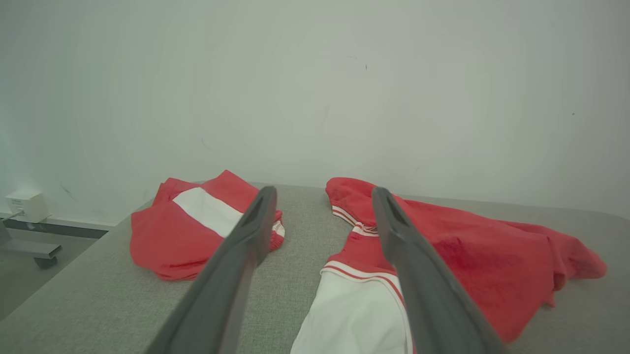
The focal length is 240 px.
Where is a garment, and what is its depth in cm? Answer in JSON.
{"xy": [180, 229], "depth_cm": 28.9}
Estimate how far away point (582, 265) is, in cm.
27.6
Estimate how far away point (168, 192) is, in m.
0.419
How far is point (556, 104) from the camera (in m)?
0.587
